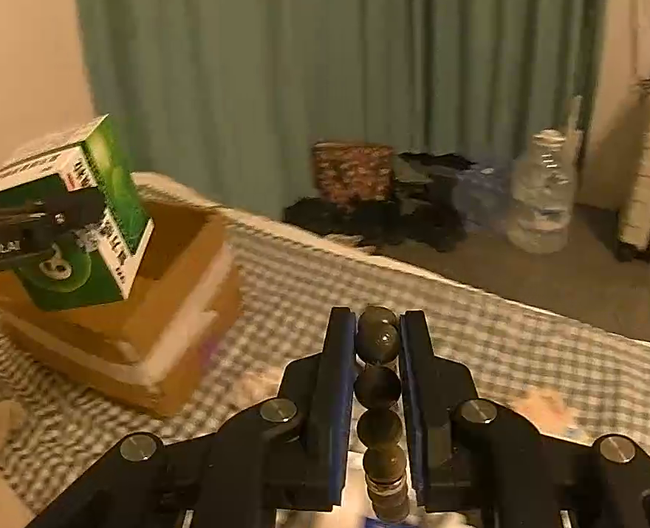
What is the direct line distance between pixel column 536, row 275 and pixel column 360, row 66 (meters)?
1.11 m

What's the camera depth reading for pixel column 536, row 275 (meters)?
1.49 m

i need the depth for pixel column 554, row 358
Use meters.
0.48 m

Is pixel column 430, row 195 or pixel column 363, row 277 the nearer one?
pixel column 363, row 277

